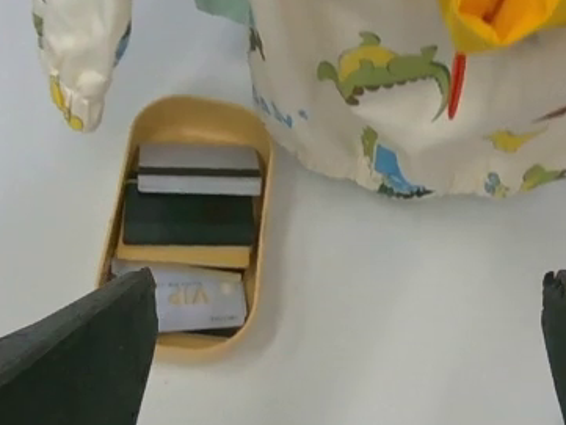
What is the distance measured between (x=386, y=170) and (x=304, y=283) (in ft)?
0.34

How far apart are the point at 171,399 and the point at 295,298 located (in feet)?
0.36

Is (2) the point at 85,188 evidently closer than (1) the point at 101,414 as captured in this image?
No

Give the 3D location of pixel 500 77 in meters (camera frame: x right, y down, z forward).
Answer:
(0.124, -0.077, 0.373)

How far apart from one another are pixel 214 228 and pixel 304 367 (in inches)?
4.52

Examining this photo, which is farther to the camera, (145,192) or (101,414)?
(145,192)

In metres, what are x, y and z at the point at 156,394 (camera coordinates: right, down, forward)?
(-0.081, 0.118, 0.450)

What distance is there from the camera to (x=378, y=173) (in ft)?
1.60

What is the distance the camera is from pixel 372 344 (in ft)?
1.59

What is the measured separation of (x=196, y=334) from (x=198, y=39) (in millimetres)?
260

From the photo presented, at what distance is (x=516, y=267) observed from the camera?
0.53m

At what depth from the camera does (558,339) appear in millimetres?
133

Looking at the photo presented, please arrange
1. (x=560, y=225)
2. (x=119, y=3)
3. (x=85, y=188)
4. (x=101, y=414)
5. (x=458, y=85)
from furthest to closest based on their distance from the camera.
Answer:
(x=560, y=225) → (x=85, y=188) → (x=458, y=85) → (x=119, y=3) → (x=101, y=414)

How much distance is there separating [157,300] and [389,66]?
216 mm

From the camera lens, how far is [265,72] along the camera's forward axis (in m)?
0.40

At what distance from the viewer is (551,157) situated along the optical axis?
0.45 m

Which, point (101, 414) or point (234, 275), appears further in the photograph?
point (234, 275)

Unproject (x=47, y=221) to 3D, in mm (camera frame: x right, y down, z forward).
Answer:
(-162, 6, 492)

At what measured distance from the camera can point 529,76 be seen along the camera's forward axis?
369 mm

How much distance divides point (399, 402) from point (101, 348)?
0.38 metres

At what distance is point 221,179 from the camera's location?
1.612 feet

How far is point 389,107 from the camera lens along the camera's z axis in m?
0.41

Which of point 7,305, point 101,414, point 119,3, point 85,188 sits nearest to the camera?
point 101,414
